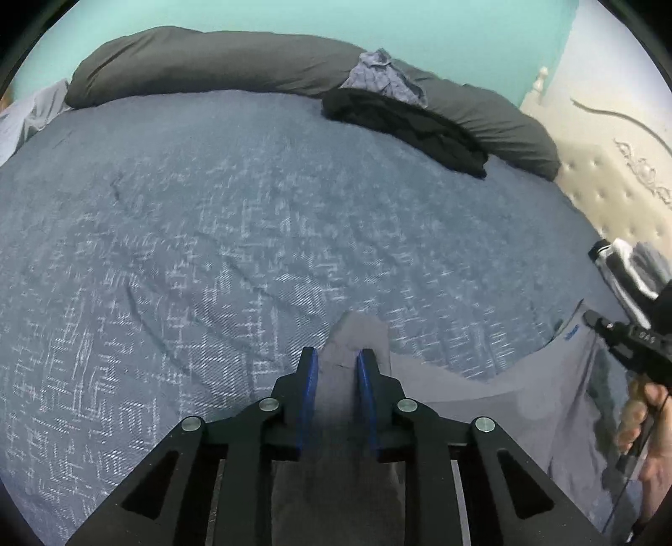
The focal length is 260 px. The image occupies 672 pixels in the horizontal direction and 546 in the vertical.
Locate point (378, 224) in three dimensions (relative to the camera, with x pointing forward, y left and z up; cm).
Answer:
(24.0, -3.8, 5.9)

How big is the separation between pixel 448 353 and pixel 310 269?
11.4 cm

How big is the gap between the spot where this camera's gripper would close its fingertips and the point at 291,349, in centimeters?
2.7

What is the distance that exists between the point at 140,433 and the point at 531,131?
1204 millimetres

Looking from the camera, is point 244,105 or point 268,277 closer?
point 268,277

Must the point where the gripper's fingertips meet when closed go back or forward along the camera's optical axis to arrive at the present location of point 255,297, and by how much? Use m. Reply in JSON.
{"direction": "forward", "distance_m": 0.023}

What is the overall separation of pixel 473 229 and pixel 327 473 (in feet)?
1.030

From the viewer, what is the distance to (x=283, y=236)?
0.195 metres

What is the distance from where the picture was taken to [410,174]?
1.175 feet

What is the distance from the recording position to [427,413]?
0.241 feet

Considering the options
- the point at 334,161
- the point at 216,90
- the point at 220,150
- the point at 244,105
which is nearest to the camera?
the point at 220,150

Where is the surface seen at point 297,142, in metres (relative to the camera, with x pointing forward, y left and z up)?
(0.320, 0.057, 0.202)

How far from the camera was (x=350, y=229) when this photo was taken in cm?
22.2

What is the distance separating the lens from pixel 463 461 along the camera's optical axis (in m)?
0.062

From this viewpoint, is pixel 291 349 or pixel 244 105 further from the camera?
pixel 244 105

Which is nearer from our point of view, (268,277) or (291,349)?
(291,349)

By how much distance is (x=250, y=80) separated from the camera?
44.4 cm

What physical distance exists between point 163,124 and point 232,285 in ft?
1.203

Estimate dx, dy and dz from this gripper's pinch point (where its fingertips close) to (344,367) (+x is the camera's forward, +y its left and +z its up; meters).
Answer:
(0.004, -0.003, -0.008)

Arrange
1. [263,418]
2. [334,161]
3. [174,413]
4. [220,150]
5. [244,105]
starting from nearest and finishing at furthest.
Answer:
[263,418]
[174,413]
[220,150]
[334,161]
[244,105]

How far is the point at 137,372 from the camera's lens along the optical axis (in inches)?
3.97

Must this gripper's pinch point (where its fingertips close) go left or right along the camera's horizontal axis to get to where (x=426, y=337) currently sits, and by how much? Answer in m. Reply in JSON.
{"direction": "right", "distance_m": 0.062}

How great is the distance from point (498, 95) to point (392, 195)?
0.926 m

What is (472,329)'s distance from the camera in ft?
0.621

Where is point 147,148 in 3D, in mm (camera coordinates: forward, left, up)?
(236, 250, 183)

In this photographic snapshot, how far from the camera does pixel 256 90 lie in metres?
0.469

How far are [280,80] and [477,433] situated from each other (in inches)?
27.21
